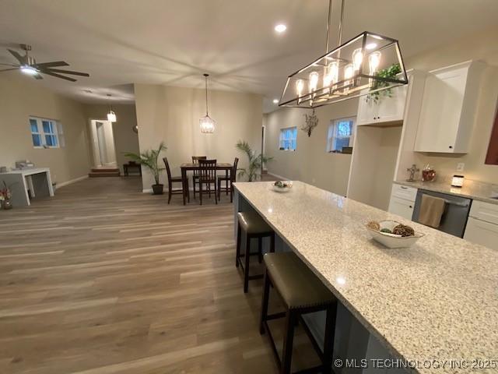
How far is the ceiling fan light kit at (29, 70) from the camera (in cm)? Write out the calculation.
Edges: (20, 68), (38, 73)
Real span ≈ 27.3 cm
Span in the image = √((38 − 20)² + (73 − 68)²) = 19 px
Focal length ≈ 210 px
Depth = focal length × real span / span in the image = 210 × 27.3 / 19 = 301.7 cm
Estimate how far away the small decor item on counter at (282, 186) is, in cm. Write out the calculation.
Edges: (272, 186), (292, 186)
Real span ≈ 21.6 cm
Span in the image = 292 − 272 = 20 px
Depth = focal length × real span / span in the image = 210 × 21.6 / 20 = 226.8 cm
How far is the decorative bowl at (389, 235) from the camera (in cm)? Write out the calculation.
Edges: (366, 224), (415, 243)
Real span ≈ 25.9 cm
Span in the image = √((415 − 366)² + (243 − 224)²) = 53 px
Depth = focal length × real span / span in the image = 210 × 25.9 / 53 = 102.6 cm
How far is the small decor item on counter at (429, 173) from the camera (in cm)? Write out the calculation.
Edges: (428, 164), (428, 181)
Real span ≈ 24.6 cm
Span in the image = 181 − 164 = 17 px
Depth = focal length × real span / span in the image = 210 × 24.6 / 17 = 303.9 cm
